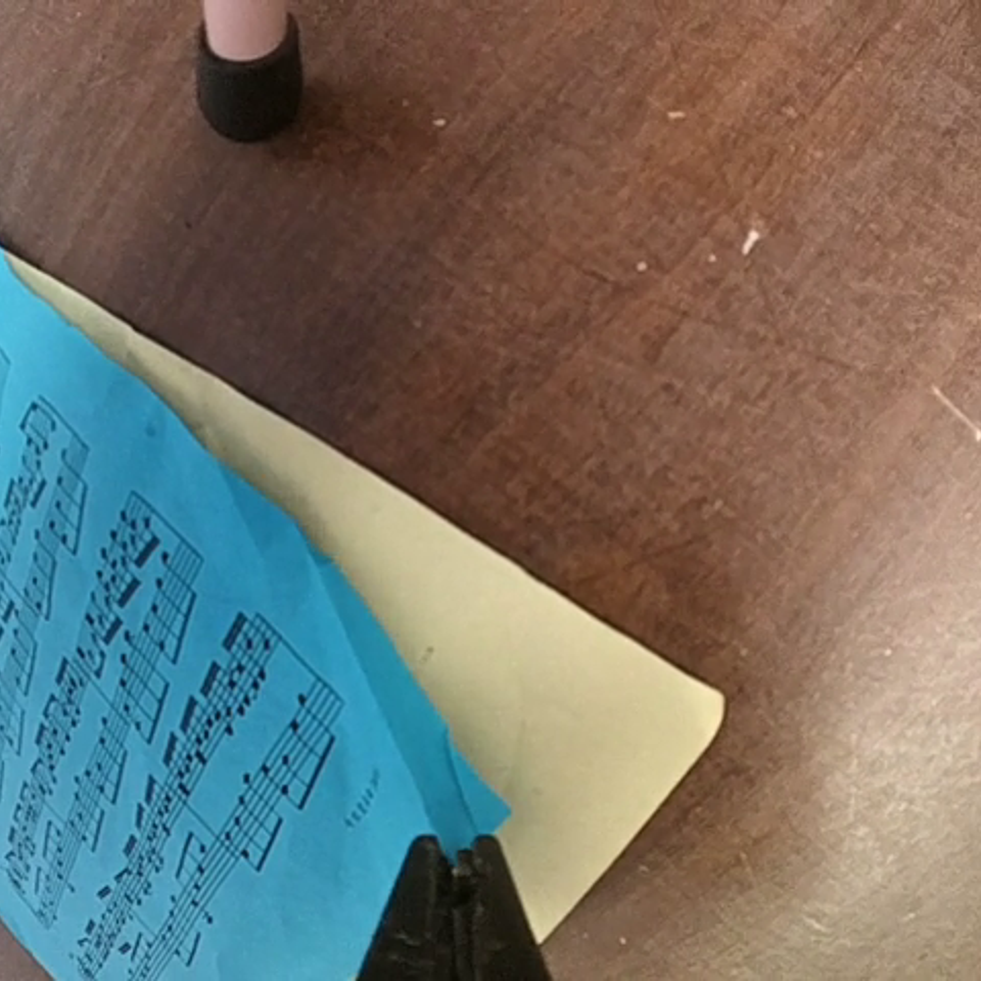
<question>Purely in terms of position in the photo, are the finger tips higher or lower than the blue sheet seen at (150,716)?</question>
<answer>Lower.</answer>
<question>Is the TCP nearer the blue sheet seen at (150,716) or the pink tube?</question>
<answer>The blue sheet.</answer>
